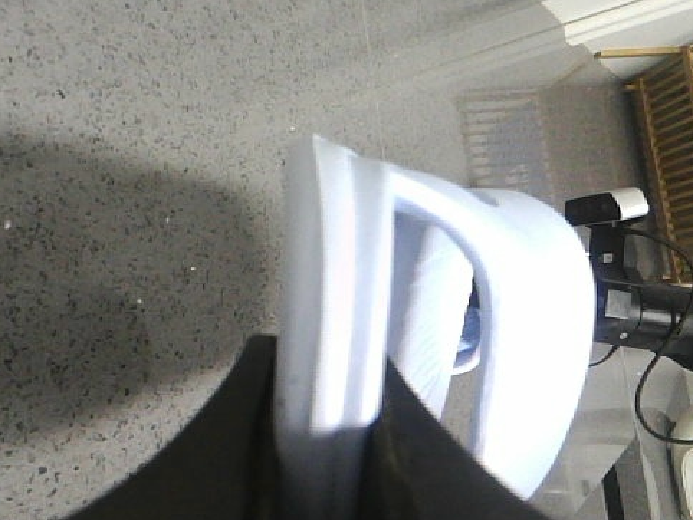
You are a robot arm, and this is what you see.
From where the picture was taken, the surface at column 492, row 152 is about 29.3 inches away.
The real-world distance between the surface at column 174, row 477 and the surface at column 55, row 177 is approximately 8.9 inches.
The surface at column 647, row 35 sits 53.4 inches from the camera.
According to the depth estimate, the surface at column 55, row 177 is 10.6 inches from the camera.
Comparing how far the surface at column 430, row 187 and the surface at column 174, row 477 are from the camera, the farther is the surface at column 430, row 187.
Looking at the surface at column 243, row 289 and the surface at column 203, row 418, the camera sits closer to the surface at column 203, row 418.
